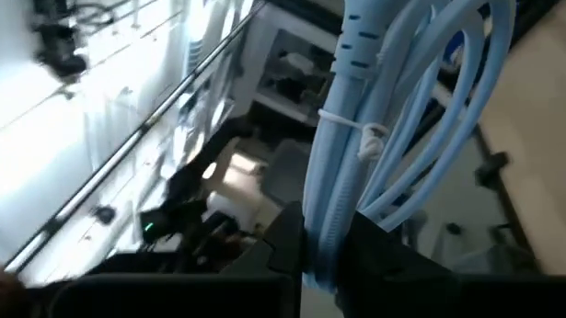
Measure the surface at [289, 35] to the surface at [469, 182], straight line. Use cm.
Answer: ~530.0 cm
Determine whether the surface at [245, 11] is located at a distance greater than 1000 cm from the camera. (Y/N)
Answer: N
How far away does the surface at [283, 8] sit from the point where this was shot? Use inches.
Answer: ~24.7 in
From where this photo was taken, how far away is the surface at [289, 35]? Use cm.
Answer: ~532.3 cm
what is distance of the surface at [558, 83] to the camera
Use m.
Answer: ~0.443 m
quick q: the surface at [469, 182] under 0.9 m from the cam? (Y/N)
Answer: Y
